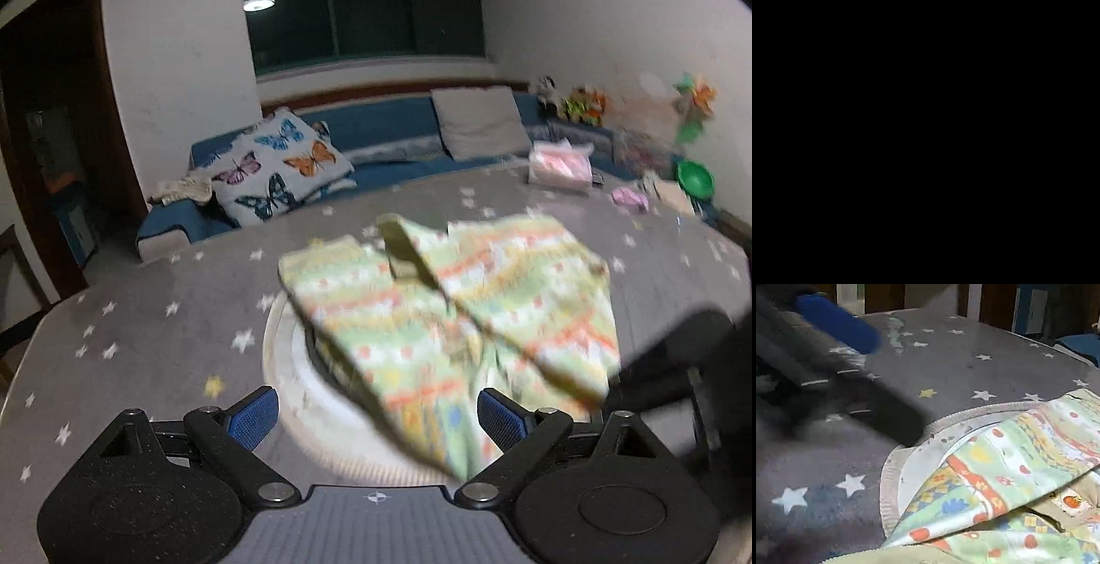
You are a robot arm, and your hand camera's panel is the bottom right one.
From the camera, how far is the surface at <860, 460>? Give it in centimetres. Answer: 27.6 cm.
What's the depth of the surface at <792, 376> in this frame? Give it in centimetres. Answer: 9.7 cm.
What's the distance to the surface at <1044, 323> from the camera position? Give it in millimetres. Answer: 3432 mm.
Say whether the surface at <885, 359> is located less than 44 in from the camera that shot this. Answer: Yes.
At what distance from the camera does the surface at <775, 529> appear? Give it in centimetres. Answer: 20.5 cm.
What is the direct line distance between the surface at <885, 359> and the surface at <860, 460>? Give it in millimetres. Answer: 239 mm.
